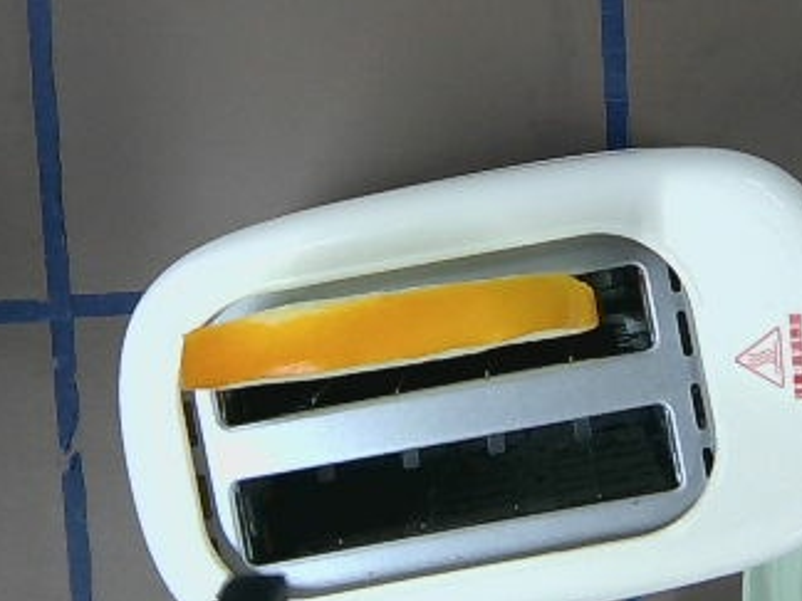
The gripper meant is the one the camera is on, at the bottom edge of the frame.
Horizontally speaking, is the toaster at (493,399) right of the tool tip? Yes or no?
no
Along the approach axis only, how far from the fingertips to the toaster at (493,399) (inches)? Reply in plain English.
Looking down the gripper's axis, the fingertips are behind the toaster at (493,399) by 6.8 in.
